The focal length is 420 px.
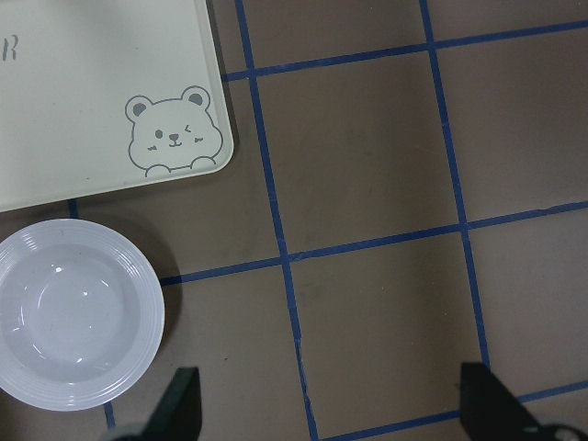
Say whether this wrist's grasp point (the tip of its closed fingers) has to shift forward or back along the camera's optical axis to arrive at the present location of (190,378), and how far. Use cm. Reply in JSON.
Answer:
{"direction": "back", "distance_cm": 2.2}

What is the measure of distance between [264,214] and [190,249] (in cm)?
10.2

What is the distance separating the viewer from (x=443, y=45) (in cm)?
55.9

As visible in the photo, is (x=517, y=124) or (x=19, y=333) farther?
(x=517, y=124)

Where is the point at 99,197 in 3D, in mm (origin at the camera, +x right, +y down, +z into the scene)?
(-246, -25, 523)

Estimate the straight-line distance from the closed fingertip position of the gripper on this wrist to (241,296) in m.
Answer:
0.389

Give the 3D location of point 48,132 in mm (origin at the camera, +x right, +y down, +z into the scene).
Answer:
(-307, -104, 518)

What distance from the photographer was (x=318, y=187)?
21.46 inches

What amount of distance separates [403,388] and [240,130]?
1.295ft

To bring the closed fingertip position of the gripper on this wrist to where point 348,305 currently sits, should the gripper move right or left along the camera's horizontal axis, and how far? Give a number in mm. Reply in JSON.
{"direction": "right", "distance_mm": 53}

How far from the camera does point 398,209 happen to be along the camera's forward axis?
21.78 inches

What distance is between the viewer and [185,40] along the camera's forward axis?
0.530 metres

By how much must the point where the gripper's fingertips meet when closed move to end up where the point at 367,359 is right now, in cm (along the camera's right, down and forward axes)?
(7.8, 12.4, 39.0)

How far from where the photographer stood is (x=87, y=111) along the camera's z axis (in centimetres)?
52.1

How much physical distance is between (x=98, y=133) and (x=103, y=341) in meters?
0.255

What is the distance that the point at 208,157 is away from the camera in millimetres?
532

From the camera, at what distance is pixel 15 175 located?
0.514 m

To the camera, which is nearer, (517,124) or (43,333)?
(43,333)

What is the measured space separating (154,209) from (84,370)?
21.0 cm

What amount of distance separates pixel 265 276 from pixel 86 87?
32.1 centimetres

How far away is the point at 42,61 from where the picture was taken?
0.518 meters

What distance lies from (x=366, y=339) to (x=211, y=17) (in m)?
0.455

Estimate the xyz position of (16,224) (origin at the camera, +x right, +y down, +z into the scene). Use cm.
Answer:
(-34.5, 0.9, 51.6)

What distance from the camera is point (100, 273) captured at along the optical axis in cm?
51.5
